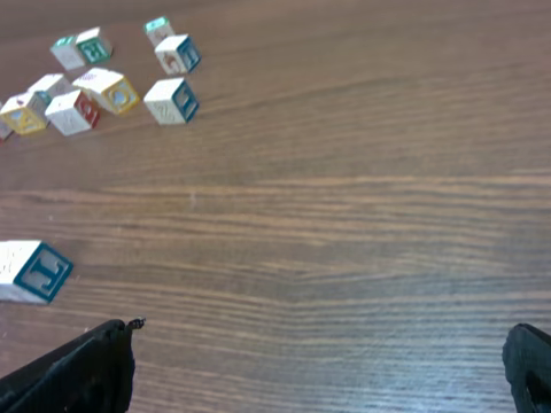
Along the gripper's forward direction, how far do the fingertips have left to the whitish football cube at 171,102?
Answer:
26.3 centimetres.
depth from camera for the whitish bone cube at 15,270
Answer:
22.5 centimetres.
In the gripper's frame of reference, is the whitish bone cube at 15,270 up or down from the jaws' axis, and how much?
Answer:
Down 5.9 centimetres.
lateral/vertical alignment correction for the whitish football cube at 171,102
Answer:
Left 13.9 centimetres, up 1.7 centimetres.
